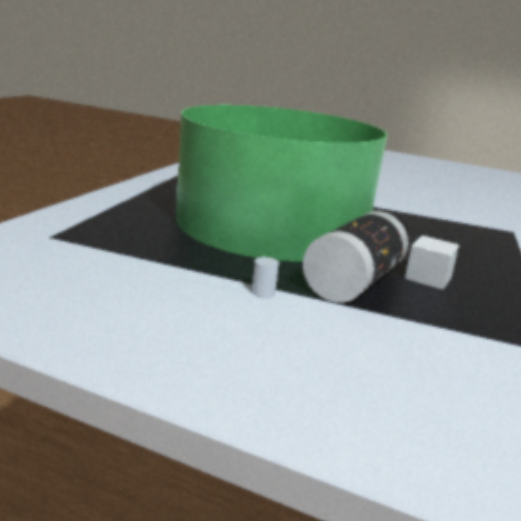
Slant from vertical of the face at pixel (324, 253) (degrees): 0°
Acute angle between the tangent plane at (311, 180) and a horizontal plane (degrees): 89°
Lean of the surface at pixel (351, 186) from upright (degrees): 1°
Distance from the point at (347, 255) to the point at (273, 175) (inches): 4.6 inches
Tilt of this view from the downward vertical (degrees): 68°
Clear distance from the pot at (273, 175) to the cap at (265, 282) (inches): 2.7 inches
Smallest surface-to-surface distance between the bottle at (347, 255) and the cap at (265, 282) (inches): 1.0 inches
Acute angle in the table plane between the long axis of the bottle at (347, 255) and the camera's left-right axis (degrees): 58°
